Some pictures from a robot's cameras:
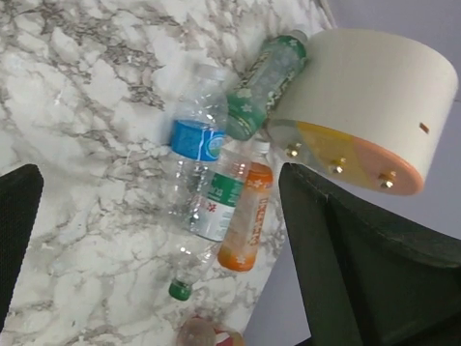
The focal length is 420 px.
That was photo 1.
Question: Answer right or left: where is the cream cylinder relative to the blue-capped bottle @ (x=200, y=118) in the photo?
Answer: Right

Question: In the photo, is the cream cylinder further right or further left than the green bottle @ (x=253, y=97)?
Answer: Right

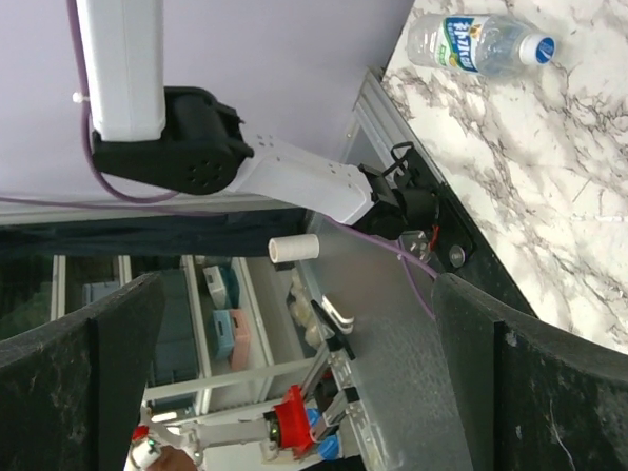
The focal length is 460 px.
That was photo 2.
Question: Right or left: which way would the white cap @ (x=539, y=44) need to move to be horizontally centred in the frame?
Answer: Left

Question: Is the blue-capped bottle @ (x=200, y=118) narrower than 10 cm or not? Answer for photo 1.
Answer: Yes

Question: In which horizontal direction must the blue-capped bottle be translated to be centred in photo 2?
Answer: Left

